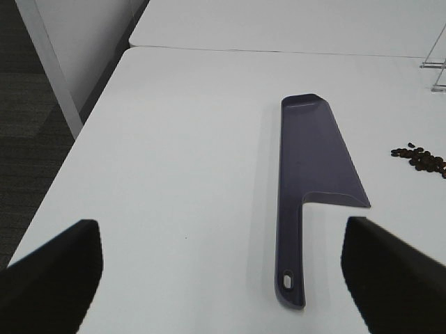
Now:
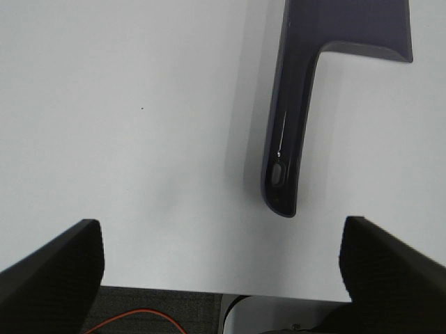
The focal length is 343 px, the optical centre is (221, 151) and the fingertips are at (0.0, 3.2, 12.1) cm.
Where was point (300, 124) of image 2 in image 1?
[299, 246]
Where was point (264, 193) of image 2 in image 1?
[278, 292]
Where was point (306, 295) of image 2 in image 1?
out of view
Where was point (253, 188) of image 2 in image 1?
[269, 294]
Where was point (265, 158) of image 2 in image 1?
[276, 270]
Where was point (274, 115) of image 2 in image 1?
[279, 242]
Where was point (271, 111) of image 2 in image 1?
[276, 242]
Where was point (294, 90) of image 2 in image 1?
[290, 225]
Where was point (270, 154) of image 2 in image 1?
[279, 265]
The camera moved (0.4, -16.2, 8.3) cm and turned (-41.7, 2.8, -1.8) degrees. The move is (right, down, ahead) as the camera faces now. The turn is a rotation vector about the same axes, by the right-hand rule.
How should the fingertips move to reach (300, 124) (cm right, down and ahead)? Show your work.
Same point in image 1: (299, 246)
Lens distortion: small
With the camera's turn undone = (299, 246) rotated by (41.7, -2.8, 1.8) degrees = (287, -15)
Shift in y = -15 - 124 = -139 px
Pixels from centre = -15 - 151 = -166 px
Depth = (focal length · move down - pixels from centre · move ahead) / shift = (343 · (-16.2) - (-166) · 8.3) / (-139) = (-5556.6 - (-1377.8)) / (-139) = -4178.8 / (-139) = 30.1 cm
Right of the camera = (x - centre x) · depth / focal length = (300 - 221) · 30.1 / 343 = 6.9 cm
Down from the camera = (y - centre y) · depth / focal length = (124 - 151) · 30.1 / 343 = -2.4 cm
From the fingertips = (right, down, depth) - fingertips = (6.9, -2.4, 30.1) - (0.0, 3.2, 12.1) = (6.9, -5.6, 18.0) cm
Between the fingers? no
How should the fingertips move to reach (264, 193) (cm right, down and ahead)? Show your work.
Same point in image 1: (278, 292)
Lens distortion: small
With the camera's turn undone = (278, 292) rotated by (41.7, -2.8, 1.8) degrees = (259, 32)
Shift in y = 32 - 193 = -161 px
Pixels from centre = 32 - 151 = -119 px
Depth = (focal length · move down - pixels from centre · move ahead) / shift = (343 · (-16.2) - (-119) · 8.3) / (-161) = (-5556.6 - (-987.7)) / (-161) = -4568.9 / (-161) = 28.4 cm
Right of the camera = (x - centre x) · depth / focal length = (264 - 221) · 28.4 / 343 = 3.6 cm
Down from the camera = (y - centre y) · depth / focal length = (193 - 151) · 28.4 / 343 = 3.5 cm
From the fingertips = (right, down, depth) - fingertips = (3.6, 3.5, 28.4) - (0.0, 3.2, 12.1) = (3.6, 0.3, 16.3) cm
Between the fingers? no
